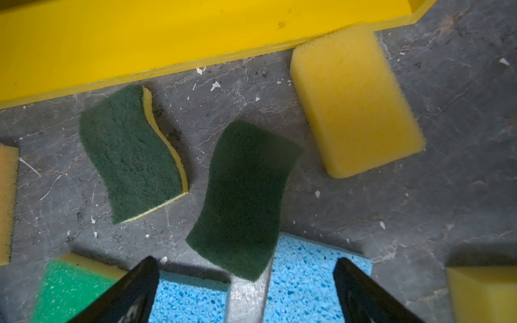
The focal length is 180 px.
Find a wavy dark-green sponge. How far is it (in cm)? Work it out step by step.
Pixel: (243, 196)
Endpoints: (207, 188), (280, 211)
Span in pixels = √((280 - 207)² + (211 - 188)²) = 77 px
Actual span ≈ 6.5 cm
Depth = focal length × actual span / span in pixels = 180 × 6.5 / 77 = 15.2 cm
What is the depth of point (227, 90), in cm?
18.5
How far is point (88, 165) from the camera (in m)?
0.189
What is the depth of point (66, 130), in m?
0.196
